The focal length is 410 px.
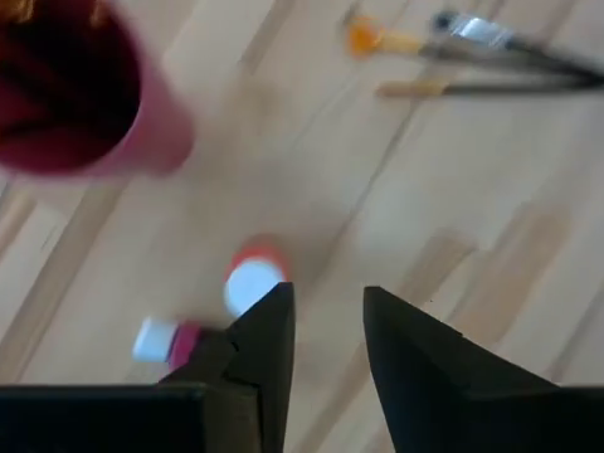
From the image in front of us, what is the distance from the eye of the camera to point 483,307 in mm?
297

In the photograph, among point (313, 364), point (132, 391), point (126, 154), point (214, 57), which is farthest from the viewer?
point (313, 364)

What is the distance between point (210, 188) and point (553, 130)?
9.56 inches

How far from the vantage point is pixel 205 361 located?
0.065 metres

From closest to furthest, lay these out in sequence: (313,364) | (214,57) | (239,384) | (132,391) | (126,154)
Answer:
(132,391), (239,384), (126,154), (214,57), (313,364)

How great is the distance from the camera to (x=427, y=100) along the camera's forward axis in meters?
0.282

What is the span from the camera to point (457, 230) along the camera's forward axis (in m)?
0.291

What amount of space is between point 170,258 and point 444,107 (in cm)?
21.7

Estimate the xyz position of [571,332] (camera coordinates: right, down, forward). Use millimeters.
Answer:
(199, 79, 302)

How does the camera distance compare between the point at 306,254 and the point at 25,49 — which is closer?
the point at 25,49

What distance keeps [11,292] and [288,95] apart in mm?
236

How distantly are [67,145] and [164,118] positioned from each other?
49 millimetres

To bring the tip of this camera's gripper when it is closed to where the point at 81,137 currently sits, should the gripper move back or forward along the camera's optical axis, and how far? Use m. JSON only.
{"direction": "forward", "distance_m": 0.098}

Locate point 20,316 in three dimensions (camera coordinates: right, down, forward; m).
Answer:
(-0.198, 0.063, 0.278)

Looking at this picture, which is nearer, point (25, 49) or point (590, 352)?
point (25, 49)

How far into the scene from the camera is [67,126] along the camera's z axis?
19.6cm

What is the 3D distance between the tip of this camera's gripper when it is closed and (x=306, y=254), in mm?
177

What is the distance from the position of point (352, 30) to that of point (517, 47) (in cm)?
11.4

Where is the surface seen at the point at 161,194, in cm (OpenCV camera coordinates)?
(-9.6, -2.2, 27.7)

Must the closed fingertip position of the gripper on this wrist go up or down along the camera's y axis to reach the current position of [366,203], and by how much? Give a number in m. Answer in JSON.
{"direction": "up", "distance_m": 0.036}

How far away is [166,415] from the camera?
3.5cm

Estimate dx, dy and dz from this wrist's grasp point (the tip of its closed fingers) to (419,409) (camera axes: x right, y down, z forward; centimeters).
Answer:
(1.3, 1.2, -3.8)

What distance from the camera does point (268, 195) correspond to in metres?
0.281

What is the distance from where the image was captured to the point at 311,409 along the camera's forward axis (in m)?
0.295

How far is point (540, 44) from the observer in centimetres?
28.4

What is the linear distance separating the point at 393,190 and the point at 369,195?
0.017 metres

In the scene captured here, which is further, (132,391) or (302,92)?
(302,92)
